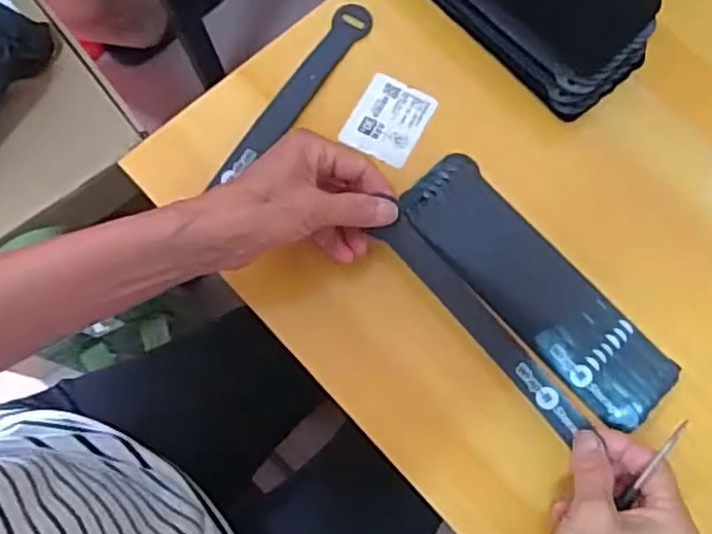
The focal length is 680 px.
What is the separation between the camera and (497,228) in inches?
17.27

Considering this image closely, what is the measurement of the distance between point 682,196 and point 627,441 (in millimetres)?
180

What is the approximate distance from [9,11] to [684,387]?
0.67 m

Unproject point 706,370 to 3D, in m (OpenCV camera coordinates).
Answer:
(0.216, 0.064, 0.407)

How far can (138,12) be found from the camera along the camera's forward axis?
37.52 inches

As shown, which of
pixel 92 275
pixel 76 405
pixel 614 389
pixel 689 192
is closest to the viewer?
pixel 92 275

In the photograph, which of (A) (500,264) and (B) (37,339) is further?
(A) (500,264)

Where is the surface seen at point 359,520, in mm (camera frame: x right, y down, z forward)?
(3, 188, 510)

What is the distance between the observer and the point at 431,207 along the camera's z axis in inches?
17.41

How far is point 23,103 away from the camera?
64.7 centimetres

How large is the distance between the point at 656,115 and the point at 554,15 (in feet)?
0.34

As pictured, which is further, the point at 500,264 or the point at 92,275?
the point at 500,264

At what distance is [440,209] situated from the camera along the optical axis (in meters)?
0.44

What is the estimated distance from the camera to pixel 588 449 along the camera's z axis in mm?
364

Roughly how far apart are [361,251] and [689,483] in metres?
0.24

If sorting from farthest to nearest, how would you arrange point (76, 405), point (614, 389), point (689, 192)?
point (76, 405) → point (689, 192) → point (614, 389)

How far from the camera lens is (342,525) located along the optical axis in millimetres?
510

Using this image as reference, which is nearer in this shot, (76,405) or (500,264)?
(500,264)

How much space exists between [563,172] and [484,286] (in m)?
0.10

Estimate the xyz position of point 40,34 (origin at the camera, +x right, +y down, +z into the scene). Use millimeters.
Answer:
(-292, -216, 658)

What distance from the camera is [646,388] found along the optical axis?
1.313 ft

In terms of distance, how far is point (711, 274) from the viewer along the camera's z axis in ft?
1.40

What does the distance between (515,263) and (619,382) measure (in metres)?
0.10
